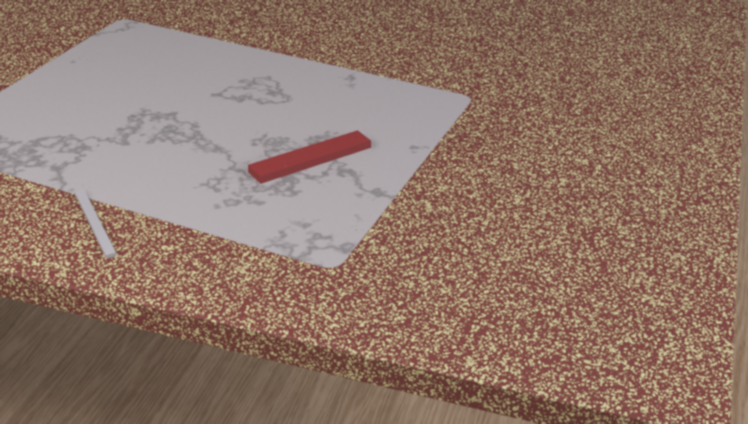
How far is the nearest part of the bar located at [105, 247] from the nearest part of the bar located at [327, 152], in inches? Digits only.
5.7

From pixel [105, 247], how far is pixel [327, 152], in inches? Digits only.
9.2

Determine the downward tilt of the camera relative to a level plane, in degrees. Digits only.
34

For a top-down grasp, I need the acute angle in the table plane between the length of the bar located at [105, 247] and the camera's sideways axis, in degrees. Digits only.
63

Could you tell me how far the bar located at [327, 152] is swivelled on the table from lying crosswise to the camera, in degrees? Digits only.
34

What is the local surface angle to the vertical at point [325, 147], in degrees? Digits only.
90

